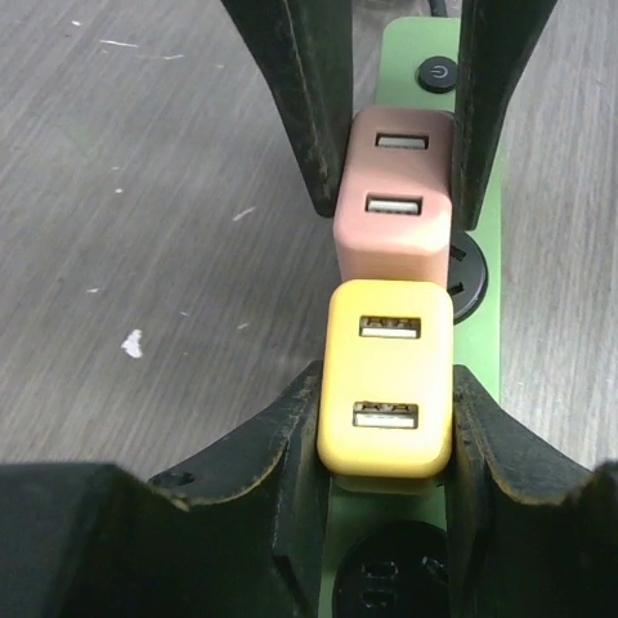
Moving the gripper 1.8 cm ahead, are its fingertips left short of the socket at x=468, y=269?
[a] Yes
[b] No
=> a
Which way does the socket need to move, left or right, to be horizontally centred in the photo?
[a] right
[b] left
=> b
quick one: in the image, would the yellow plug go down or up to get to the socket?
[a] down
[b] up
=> b
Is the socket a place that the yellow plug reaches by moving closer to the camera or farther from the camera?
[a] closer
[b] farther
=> b
